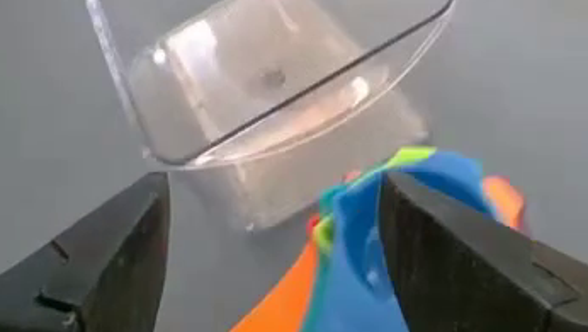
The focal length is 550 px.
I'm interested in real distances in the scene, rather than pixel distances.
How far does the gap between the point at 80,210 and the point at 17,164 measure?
0.09 metres

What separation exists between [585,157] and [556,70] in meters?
0.06

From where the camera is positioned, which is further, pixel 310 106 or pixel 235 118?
pixel 235 118

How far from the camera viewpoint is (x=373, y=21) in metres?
0.39

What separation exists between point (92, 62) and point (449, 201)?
0.42 meters

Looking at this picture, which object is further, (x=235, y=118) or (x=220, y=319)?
(x=235, y=118)

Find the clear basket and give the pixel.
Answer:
(265,60)

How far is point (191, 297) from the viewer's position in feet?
1.05

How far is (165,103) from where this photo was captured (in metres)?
0.40

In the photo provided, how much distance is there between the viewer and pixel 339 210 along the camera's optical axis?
23.3cm

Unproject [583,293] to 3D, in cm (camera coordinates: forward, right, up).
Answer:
(6.8, 3.2, -1.4)

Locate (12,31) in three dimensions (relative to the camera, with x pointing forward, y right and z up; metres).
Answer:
(0.527, -0.284, 0.135)

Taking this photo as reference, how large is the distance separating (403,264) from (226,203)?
0.826 ft

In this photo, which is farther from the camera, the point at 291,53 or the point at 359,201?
the point at 291,53

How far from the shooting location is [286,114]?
0.824 feet

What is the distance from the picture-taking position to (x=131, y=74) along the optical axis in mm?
432

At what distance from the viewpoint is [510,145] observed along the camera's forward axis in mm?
312

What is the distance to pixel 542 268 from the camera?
0.241ft
